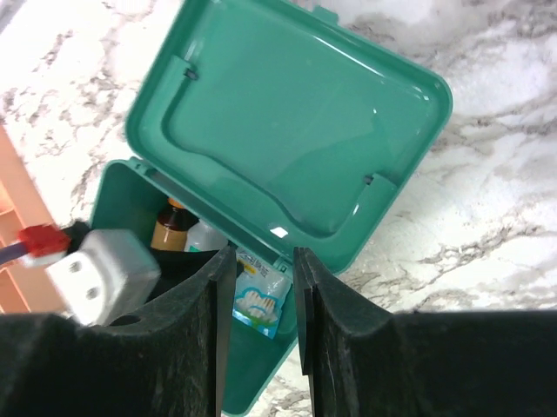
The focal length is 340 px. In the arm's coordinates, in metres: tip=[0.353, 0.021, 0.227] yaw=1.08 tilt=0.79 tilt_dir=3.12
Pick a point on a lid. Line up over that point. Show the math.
Lid: at (289, 122)
Spot straight below the gripper: (335, 205)
Offset right in the image: about -0.040 m
Offset up in the image: about 0.062 m
Image right, in the arm's axes = (cos(yaw), sin(yaw)) = (cos(1.08), sin(1.08)) = (0.471, 0.882)
Image up, in the arm's axes = (-sin(yaw), cos(yaw)) = (-0.882, 0.471)
Move = offset right * image right + offset up * image up = -0.040 * (0.471, 0.882) + 0.062 * (-0.882, 0.471) = (-0.074, -0.006) m
New position = tip + move = (0.353, 0.021) + (-0.074, -0.006) = (0.279, 0.015) m
Distance to move = sqrt((-0.074)^2 + (-0.006)^2) = 0.074 m
Lined up before moving (within 0.02 m)? 0.074 >= 0.02, so no
